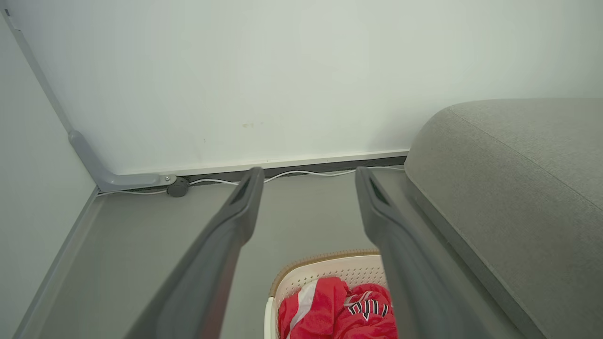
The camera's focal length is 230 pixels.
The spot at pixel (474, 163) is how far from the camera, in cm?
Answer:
About 42.7 cm.
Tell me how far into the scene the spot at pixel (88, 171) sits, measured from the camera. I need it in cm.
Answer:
About 50.3 cm.
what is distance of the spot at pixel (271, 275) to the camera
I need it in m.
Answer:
About 0.469 m.
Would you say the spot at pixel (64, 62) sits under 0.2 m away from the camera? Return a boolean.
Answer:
False
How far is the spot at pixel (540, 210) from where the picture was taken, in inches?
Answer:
About 12.9 in.
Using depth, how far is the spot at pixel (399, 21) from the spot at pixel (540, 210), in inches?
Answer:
About 17.8 in.
